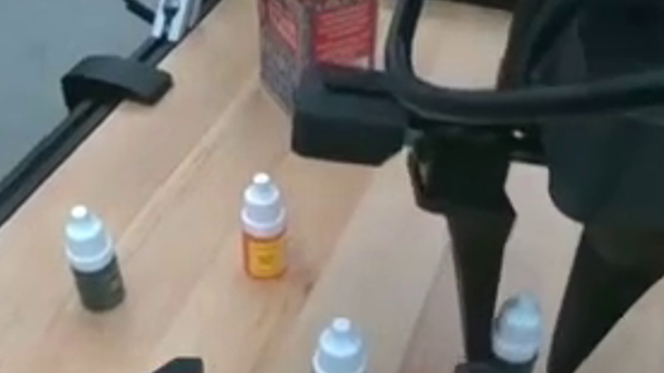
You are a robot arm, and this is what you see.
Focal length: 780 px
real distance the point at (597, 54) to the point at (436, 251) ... 0.164 m
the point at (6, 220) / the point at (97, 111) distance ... 0.092 m
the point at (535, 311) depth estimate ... 0.268 m
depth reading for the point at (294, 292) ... 0.326 m
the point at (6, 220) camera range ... 0.358 m
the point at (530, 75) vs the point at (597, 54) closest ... the point at (597, 54)
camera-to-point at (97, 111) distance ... 0.425 m
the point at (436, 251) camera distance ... 0.347 m
